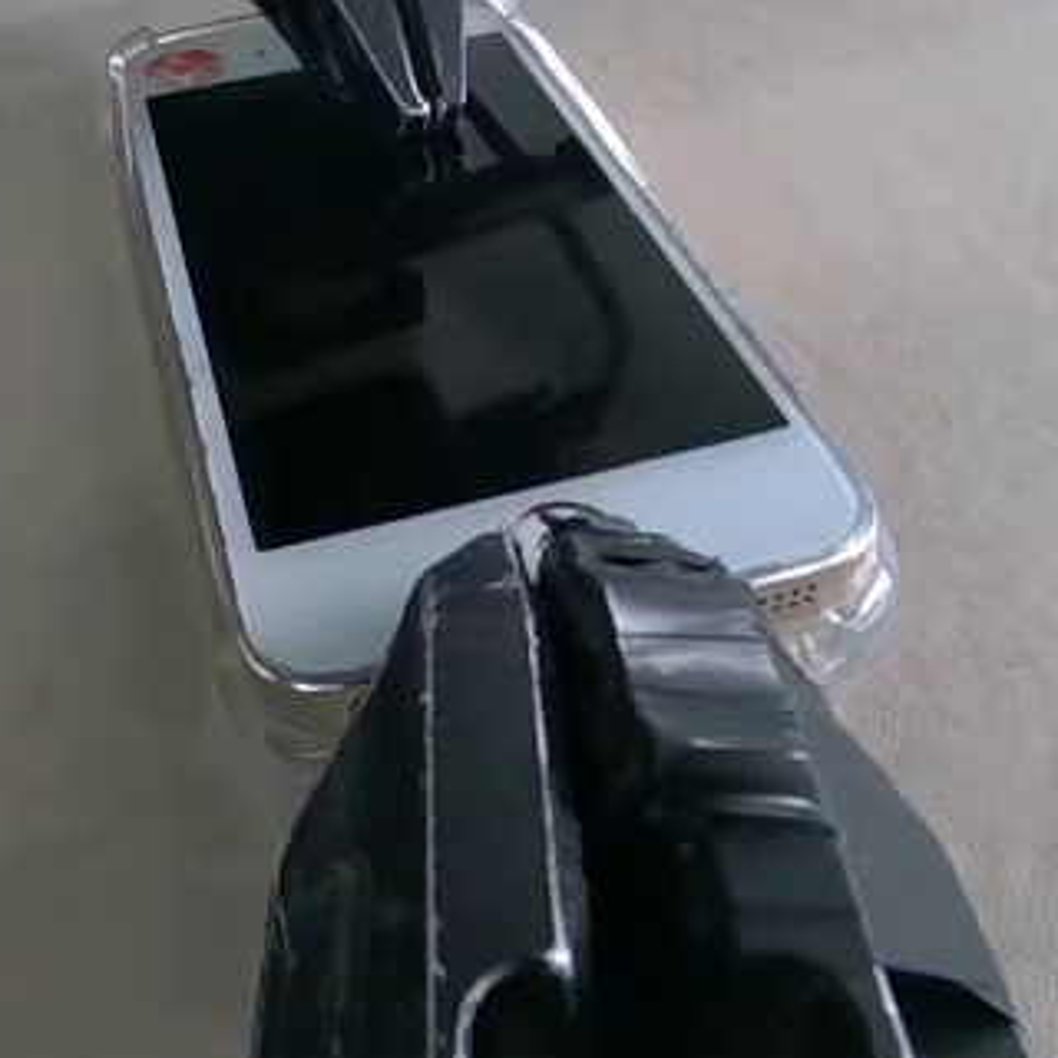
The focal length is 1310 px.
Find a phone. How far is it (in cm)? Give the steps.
Position in the image: (537, 358)
Edge pixels: (175, 402), (733, 314)
Size in pixels = sqrt((733 - 175)**2 + (402 - 314)**2) = 565 px
Actual size ~ 5.9 cm
Depth = focal length * actual size / size in pixels = 1310 * 5.9 / 565 = 13.7 cm
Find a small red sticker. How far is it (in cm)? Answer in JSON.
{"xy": [183, 67], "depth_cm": 17.5}
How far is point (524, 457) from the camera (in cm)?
12.4
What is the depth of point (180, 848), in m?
0.110
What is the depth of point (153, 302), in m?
0.152
